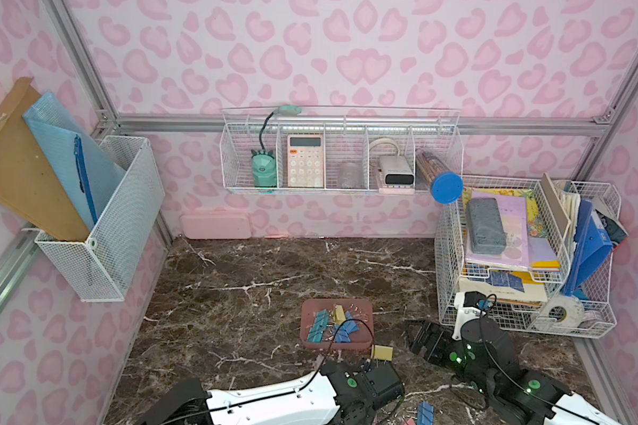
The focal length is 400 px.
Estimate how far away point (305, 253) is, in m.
1.202
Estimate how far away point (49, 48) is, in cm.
77.8
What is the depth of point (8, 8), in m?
0.684
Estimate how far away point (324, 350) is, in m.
0.986
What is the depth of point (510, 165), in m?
1.080
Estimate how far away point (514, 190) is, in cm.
104.3
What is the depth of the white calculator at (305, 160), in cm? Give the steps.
Real size ≈ 13.1 cm
Opposite edges: (305, 133), (305, 187)
Size in pixels = 187 - 133 = 54 px
Depth = focal length · real size / size in pixels = 400 · 13.1 / 54 = 97.0 cm
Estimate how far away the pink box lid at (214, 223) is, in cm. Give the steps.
Real size ≈ 21.8 cm
Opposite edges: (179, 223), (250, 223)
Size in pixels = 250 - 179 = 71 px
Depth = focal length · real size / size in pixels = 400 · 21.8 / 71 = 122.8 cm
